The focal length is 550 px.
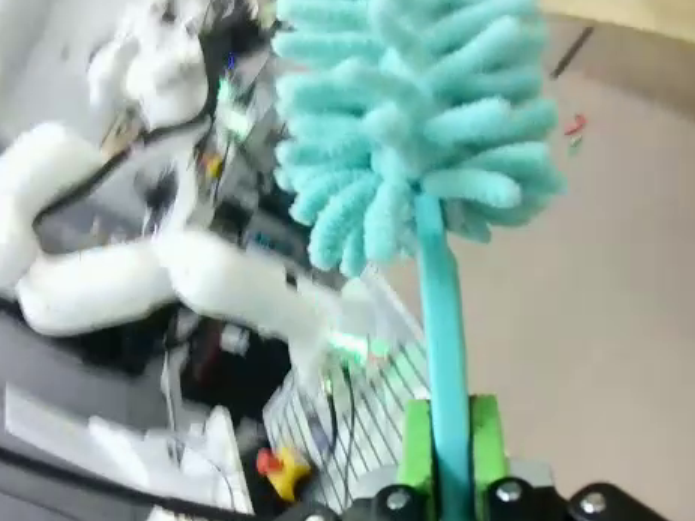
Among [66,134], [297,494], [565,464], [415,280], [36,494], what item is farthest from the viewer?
[36,494]

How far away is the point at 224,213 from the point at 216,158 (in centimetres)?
24.7

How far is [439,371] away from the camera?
0.136 m

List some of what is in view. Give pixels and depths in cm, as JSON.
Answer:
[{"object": "fluffy teal duster", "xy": [415, 72], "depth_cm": 14.0}]

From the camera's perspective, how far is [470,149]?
14.6cm

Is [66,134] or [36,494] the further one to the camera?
[36,494]

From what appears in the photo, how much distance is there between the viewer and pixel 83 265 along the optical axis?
78.1cm

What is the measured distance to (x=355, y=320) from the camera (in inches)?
37.87

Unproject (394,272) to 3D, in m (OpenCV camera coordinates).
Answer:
(0.066, 0.017, 0.782)

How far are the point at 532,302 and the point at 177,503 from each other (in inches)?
17.86

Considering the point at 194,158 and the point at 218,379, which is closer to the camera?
the point at 218,379

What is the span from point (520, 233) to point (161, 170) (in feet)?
9.187

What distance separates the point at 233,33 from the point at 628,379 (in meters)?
0.754

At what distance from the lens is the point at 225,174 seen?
7.240 feet

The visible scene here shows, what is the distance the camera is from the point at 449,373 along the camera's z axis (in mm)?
135

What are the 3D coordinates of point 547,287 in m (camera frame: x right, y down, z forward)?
(0.210, 0.028, 0.549)

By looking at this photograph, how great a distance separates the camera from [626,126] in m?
0.535

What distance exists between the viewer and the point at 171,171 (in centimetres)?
288.0
